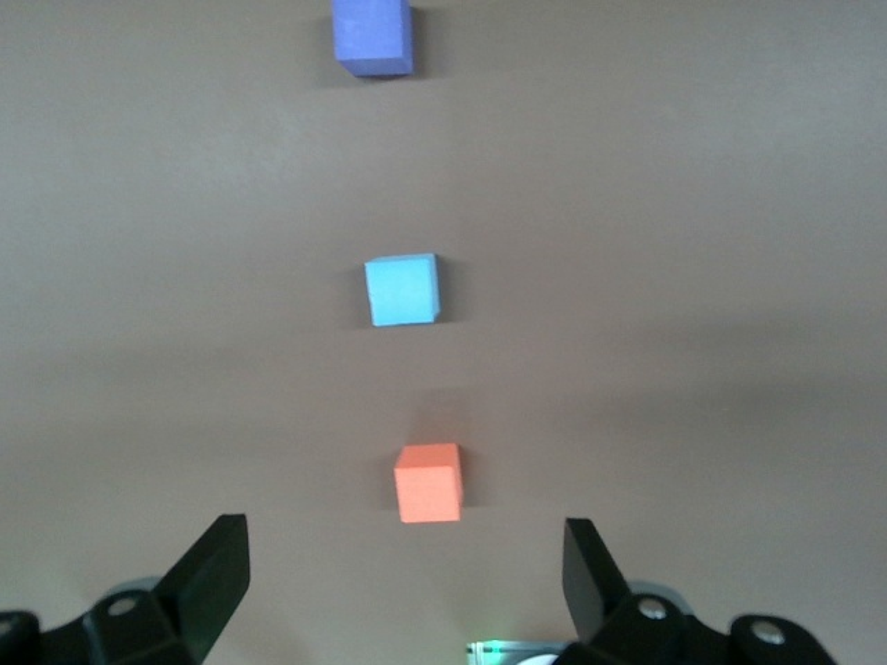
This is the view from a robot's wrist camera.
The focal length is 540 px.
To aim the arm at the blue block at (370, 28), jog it 2.0 in to the left and 11.2 in up.
